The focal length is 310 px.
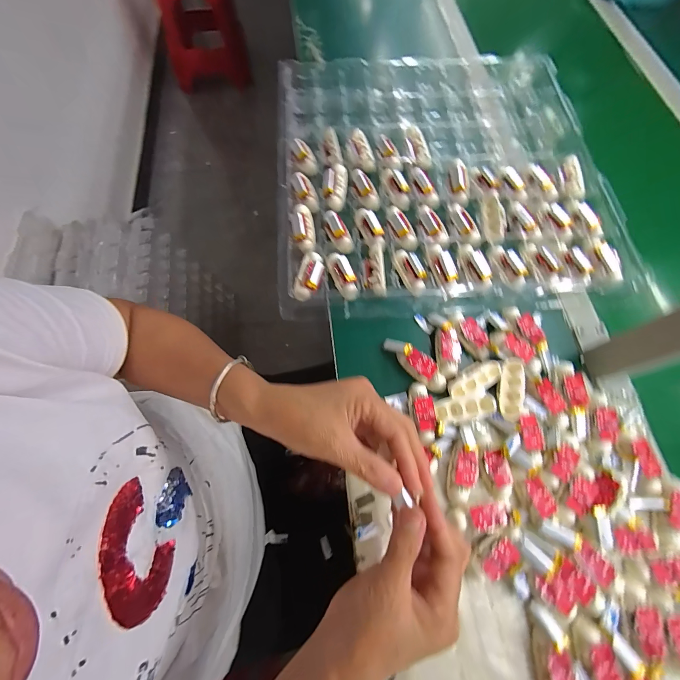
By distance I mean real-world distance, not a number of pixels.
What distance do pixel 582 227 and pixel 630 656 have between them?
1.511 feet

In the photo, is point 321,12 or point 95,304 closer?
point 95,304

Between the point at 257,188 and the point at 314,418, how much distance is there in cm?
141.9

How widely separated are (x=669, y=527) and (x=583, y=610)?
11.9 centimetres

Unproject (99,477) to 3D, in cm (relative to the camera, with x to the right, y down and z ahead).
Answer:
(-16.9, 9.7, 21.8)

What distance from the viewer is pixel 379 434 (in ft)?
0.772

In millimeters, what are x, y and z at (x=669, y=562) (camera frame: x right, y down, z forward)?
(303, 204, 286)

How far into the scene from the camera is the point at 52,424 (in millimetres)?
198

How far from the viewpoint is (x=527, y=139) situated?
502 mm

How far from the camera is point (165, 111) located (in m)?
1.504

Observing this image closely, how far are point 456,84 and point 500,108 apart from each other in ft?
0.286

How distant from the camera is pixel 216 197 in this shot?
1.405m

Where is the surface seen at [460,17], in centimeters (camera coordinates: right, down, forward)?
(46.7, -125.3, 120.7)

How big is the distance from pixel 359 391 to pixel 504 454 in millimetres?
182

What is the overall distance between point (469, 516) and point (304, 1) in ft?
4.228

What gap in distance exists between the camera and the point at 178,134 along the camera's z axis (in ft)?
4.881

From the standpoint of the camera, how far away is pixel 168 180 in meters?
1.450

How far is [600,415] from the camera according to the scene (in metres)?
0.328

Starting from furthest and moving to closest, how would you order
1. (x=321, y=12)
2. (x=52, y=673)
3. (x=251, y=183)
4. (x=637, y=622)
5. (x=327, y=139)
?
1. (x=251, y=183)
2. (x=321, y=12)
3. (x=327, y=139)
4. (x=637, y=622)
5. (x=52, y=673)

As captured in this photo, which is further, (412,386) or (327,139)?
(327,139)

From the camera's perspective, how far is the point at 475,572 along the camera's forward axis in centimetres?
28.7

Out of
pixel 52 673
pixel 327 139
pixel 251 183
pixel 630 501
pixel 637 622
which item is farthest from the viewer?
pixel 251 183

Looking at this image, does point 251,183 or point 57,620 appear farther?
point 251,183
